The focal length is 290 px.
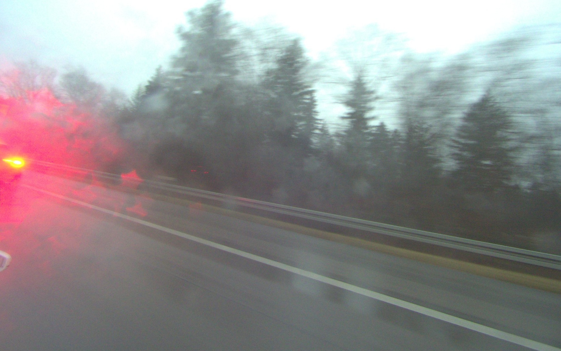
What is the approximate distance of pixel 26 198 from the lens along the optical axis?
8.04m

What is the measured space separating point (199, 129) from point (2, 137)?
10697mm

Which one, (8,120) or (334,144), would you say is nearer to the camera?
(8,120)

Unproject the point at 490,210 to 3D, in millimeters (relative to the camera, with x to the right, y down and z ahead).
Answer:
(9670, 1213, 13338)

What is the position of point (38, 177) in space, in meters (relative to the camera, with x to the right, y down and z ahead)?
(-6.97, -0.17, 8.27)

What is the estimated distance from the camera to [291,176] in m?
35.3

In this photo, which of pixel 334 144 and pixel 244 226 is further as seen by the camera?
pixel 334 144

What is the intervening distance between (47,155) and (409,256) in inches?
422

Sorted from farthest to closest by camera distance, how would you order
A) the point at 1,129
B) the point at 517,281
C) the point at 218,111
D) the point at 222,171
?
1. the point at 222,171
2. the point at 218,111
3. the point at 1,129
4. the point at 517,281

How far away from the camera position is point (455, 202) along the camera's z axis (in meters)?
14.5

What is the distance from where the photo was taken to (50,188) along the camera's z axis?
8374 millimetres

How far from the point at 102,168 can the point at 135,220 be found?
22714mm

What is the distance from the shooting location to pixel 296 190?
137 feet

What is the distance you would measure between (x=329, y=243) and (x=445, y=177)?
6.53 m

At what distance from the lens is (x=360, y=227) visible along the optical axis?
899 cm

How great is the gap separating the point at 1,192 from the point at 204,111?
12913mm

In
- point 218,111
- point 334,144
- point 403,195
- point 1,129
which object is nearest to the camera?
point 1,129

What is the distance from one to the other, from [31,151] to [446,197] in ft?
55.6

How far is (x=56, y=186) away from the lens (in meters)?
8.52

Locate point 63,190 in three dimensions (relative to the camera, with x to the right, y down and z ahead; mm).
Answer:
(-5687, 185, 7509)

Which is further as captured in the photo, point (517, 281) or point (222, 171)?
point (222, 171)

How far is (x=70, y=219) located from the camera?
6.67 metres

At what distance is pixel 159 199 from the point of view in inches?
533
